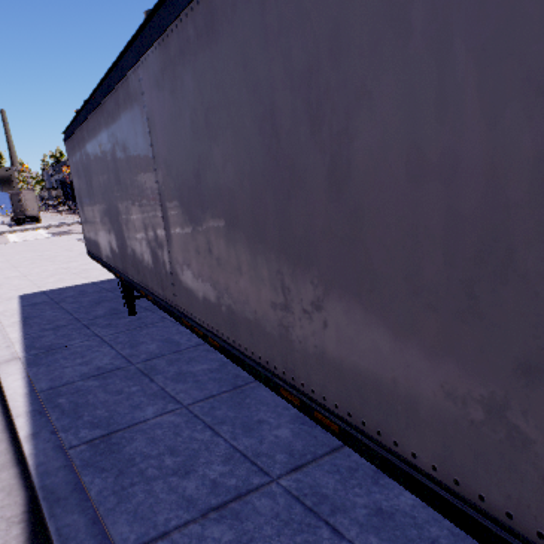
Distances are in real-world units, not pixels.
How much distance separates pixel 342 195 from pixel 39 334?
7.93 meters

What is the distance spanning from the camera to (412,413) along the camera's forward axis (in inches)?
80.7

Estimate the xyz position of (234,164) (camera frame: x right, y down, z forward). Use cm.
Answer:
(-25, -70, 324)

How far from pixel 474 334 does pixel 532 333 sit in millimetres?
226

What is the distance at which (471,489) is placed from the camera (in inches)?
71.1

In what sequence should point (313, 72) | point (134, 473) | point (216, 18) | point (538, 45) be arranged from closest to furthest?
point (538, 45) → point (313, 72) → point (216, 18) → point (134, 473)

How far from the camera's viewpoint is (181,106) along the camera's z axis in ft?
13.0

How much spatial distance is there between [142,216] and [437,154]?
4717mm

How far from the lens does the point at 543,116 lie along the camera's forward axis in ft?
4.48

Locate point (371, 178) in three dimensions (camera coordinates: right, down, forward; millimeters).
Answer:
(419, -386, 2045)

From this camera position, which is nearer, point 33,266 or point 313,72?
point 313,72

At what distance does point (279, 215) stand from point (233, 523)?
2.18 meters

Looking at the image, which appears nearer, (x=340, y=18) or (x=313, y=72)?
(x=340, y=18)

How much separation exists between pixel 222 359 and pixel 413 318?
4762 mm

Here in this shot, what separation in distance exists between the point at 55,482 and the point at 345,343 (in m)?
3.02

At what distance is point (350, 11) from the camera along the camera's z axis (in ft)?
6.56

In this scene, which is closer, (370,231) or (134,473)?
(370,231)

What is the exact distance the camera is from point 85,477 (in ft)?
13.1

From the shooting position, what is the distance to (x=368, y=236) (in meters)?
2.12

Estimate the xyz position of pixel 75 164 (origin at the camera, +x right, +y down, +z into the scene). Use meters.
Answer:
(-4.23, -2.26, 10.51)

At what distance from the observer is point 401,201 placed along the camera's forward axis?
1909 millimetres

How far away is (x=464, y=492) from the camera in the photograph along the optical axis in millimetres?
1843

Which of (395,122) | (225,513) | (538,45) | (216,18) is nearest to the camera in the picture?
(538,45)
